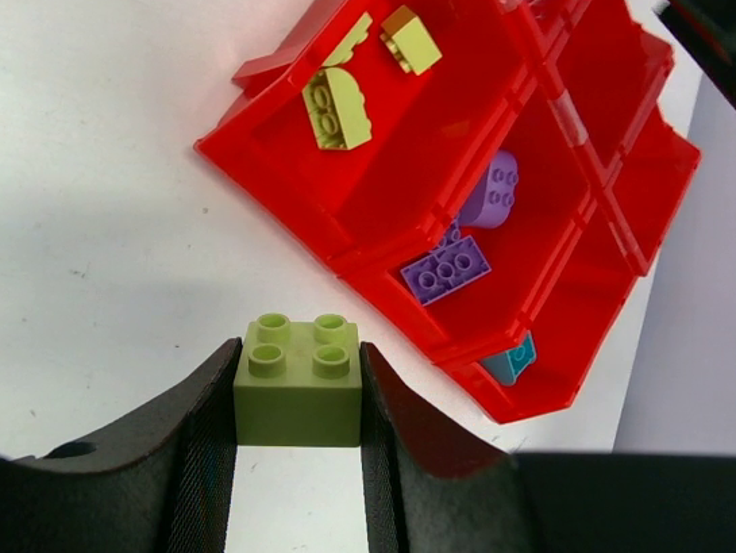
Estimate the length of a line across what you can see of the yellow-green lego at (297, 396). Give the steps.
Physical span ~ 3.3 cm
Endpoints: (297, 322), (297, 445)
Span in pixels = 445 - 322 = 123 px
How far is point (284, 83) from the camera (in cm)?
23.6
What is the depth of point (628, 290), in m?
0.46
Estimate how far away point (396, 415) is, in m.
0.09
